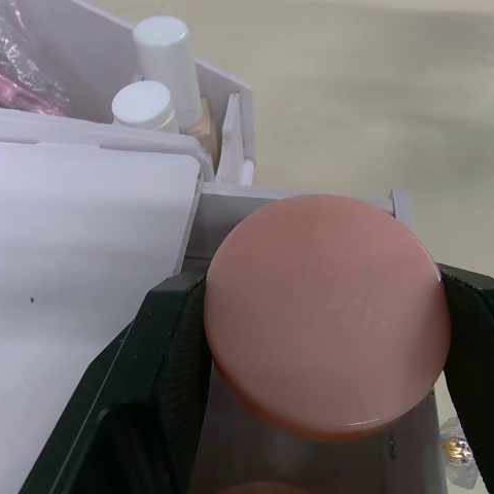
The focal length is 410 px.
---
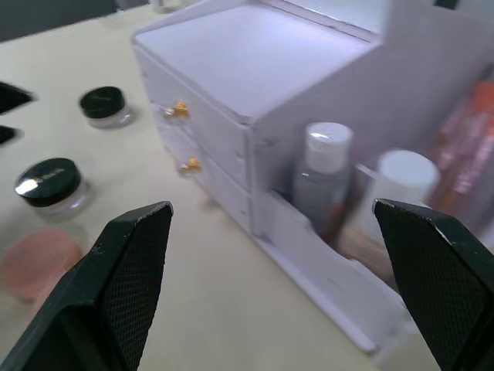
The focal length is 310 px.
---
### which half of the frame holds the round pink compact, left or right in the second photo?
left

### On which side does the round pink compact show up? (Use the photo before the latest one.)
right

